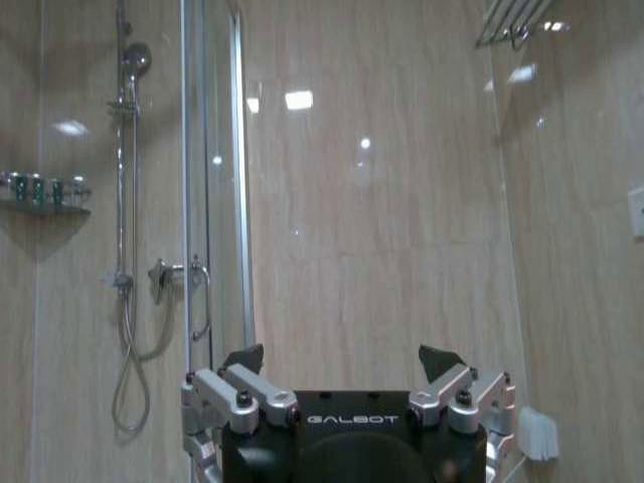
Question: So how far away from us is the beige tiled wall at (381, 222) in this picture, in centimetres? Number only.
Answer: 140.2

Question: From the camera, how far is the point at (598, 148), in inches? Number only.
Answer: 36.8

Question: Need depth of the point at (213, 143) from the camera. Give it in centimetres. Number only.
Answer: 110.4

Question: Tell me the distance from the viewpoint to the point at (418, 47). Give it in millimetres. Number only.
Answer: 1455

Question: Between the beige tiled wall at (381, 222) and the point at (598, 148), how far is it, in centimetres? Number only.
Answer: 72.6

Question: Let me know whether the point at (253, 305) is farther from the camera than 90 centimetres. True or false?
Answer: true

